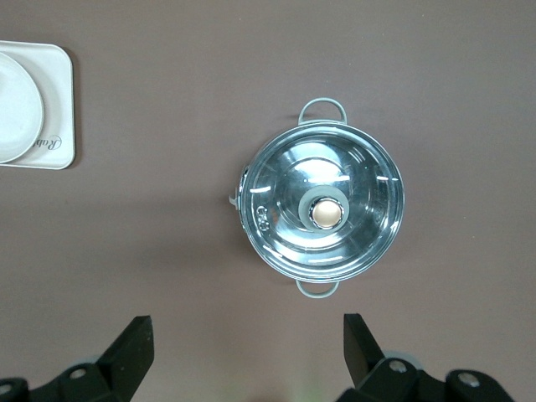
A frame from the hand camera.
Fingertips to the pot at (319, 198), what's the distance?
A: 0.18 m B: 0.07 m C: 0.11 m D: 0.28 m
D

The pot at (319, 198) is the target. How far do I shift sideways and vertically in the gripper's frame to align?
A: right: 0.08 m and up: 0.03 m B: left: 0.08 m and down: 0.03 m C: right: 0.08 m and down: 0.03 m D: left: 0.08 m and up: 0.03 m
A

